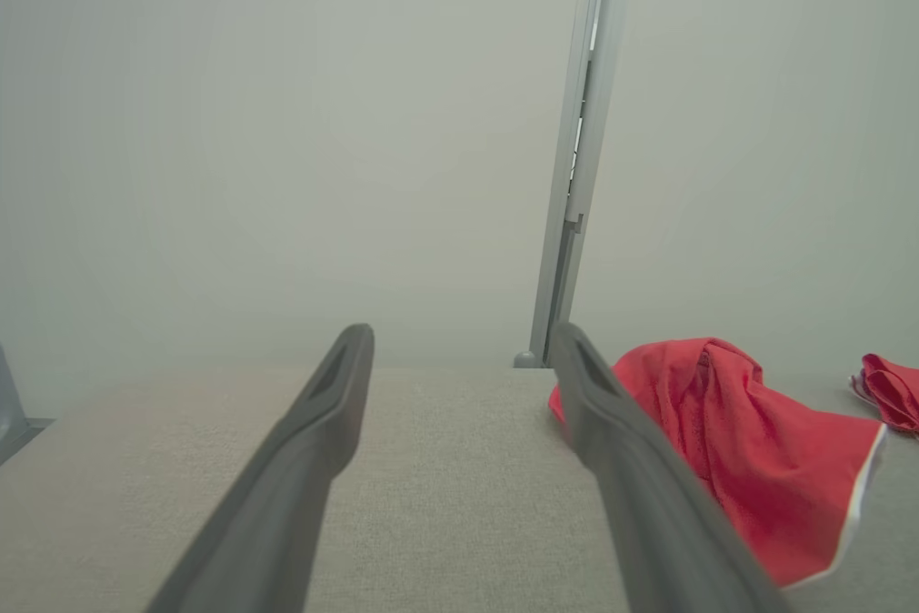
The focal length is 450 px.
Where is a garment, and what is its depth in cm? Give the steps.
Position in the image: (778, 455)
Endpoints: (702, 339), (853, 534)
Span in the image = √((853 − 702)² + (534 − 339)²) = 247 px
Real span ≈ 13.7 cm
Distance = focal length × real span ÷ span in the image = 450 × 13.7 ÷ 247 = 25.0 cm
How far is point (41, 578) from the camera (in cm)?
23.5
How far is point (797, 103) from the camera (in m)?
0.725
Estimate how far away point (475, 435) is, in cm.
37.7
